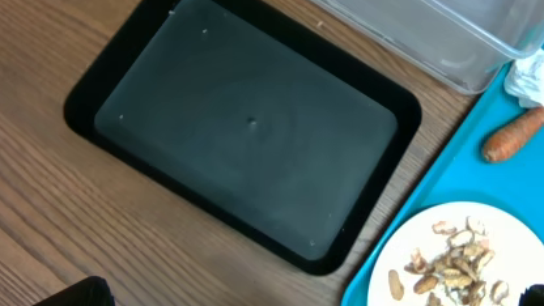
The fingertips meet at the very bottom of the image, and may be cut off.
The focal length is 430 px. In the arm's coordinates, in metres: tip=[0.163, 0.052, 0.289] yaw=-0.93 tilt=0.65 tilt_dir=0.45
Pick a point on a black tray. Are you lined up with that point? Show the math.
Black tray: at (219, 97)
Spot straight below the gripper: (267, 247)
Offset right in the picture ≈ -0.050 m
Offset up in the picture ≈ 0.137 m
Picture right, in the arm's axes = (cos(yaw), sin(yaw)) = (cos(-0.93), sin(-0.93)) = (0.598, -0.802)
Picture up, in the arm's axes = (-sin(yaw), cos(yaw)) = (0.802, 0.598)
Move = offset right * picture right + offset up * picture up = -0.050 * (0.598, -0.802) + 0.137 * (0.802, 0.598) = (0.080, 0.122) m
Target = tip + move = (0.163, 0.052) + (0.080, 0.122) = (0.243, 0.174) m
Distance to move = sqrt(0.080^2 + 0.122^2) = 0.146 m
Lined up (within 0.02 m)? 0.146 >= 0.02, so no
